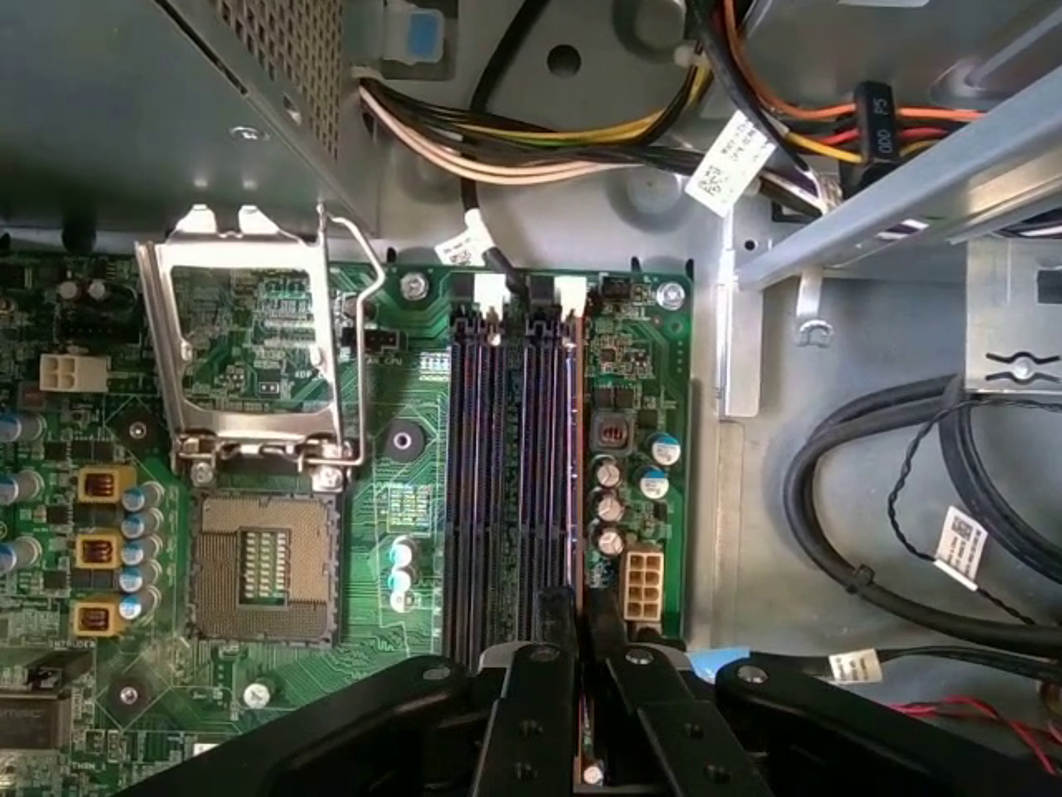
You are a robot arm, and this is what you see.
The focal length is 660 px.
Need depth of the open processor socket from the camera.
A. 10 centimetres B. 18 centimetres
B
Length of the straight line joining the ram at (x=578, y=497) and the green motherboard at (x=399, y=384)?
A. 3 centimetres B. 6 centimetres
B
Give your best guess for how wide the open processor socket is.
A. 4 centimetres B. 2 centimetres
A
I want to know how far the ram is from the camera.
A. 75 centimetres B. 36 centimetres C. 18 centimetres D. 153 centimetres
C
